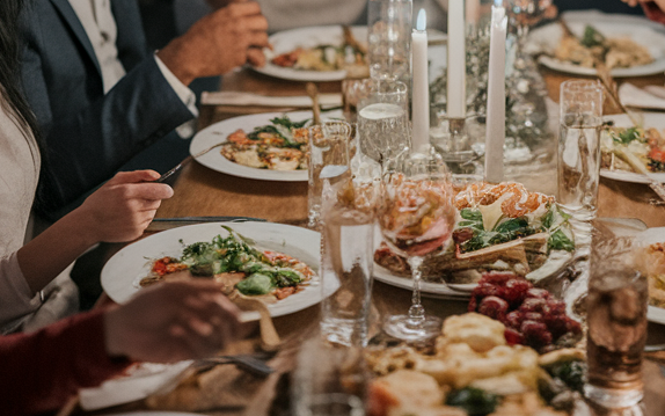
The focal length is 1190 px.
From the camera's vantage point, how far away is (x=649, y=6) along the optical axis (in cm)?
321

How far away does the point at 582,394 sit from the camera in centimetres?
133

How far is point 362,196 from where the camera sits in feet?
4.77

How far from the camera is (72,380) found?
52.4 inches

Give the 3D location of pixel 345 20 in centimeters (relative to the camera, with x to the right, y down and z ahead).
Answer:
(4, -58, 365)

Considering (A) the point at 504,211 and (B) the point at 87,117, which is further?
(B) the point at 87,117

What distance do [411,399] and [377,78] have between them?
1176 mm

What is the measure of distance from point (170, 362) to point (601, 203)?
878 millimetres

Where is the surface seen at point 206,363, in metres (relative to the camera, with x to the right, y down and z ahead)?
(-0.14, 0.18, 1.42)

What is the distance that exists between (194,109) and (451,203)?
107 cm

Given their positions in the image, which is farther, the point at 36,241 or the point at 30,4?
the point at 30,4

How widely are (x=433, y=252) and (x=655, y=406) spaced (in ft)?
1.10

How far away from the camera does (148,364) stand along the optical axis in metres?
1.40

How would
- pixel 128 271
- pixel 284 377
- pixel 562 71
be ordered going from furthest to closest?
pixel 562 71, pixel 128 271, pixel 284 377

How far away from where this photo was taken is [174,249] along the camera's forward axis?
1.76 meters

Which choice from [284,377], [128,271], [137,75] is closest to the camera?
[284,377]

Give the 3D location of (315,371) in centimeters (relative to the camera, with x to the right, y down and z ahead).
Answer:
(-1, 14, 106)

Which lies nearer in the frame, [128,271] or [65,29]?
[128,271]

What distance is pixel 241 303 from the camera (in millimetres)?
1520

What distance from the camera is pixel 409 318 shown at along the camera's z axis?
1504 millimetres

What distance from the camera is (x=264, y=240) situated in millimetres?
1795

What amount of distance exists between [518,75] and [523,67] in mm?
71

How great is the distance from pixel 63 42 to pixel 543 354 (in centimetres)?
150
